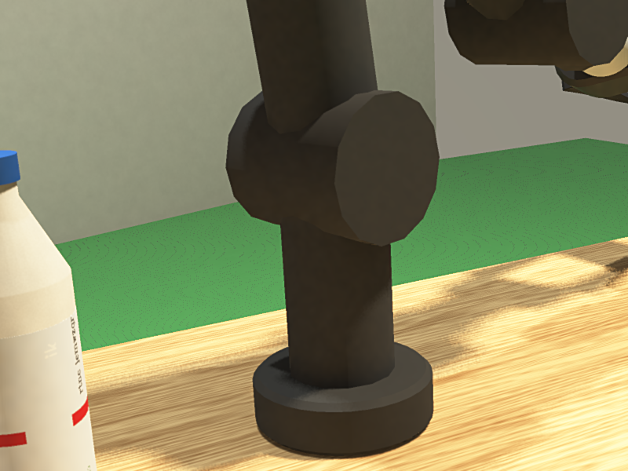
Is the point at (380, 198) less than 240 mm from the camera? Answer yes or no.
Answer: no
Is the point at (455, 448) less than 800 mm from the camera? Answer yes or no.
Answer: yes
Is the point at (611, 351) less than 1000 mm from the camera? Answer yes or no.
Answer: yes
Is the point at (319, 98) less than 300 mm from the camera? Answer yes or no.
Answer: no
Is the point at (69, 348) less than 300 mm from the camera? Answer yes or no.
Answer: no
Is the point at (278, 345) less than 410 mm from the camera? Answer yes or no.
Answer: no
